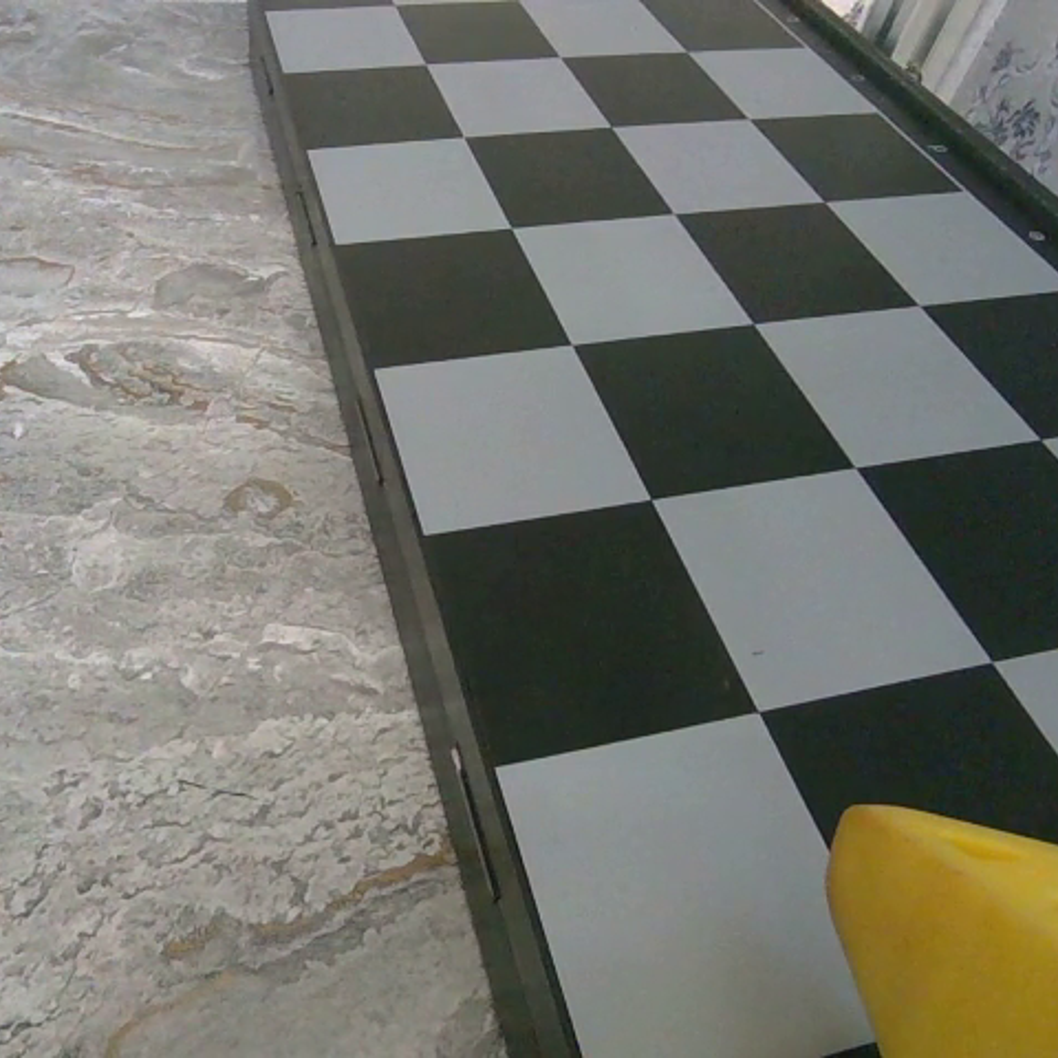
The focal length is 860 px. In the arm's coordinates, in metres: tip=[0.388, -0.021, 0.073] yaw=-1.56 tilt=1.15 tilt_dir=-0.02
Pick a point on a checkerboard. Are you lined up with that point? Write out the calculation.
Checkerboard: pixel (684, 439)
Spot straight below the gripper: (391, 974)
Gap right in the picture ≈ 0.051 m
Gap up in the picture ≈ 0.078 m
Picture right, in the arm's axes = (cos(yaw), sin(yaw)) = (cos(-1.56), sin(-1.56)) = (0.011, -1.000)
Picture up, in the arm's axes = (-sin(yaw), cos(yaw)) = (1.000, 0.011)
Move = gap right × picture right + gap up × picture up = 0.051 × (0.011, -1.000) + 0.078 × (1.000, 0.011) = (0.079, -0.050) m
New position = tip + move = (0.388, -0.021) + (0.079, -0.050) = (0.467, -0.071) m
Length of the move = √(0.079² + (-0.050)²) = 0.093 m
Lined up (within 0.02 m)? 0.093 ≥ 0.02, so no
